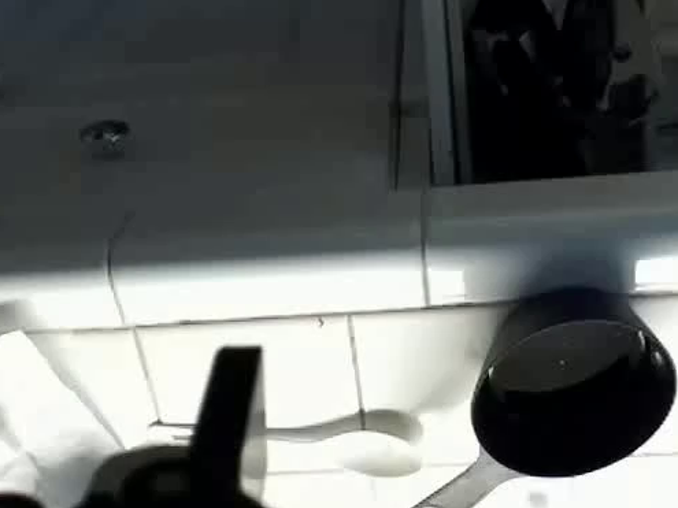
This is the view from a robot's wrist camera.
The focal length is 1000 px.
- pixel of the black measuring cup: x=573, y=393
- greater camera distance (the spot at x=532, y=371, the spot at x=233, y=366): spot at x=532, y=371
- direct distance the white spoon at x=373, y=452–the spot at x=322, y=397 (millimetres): 45
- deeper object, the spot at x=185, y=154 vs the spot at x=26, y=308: spot at x=185, y=154
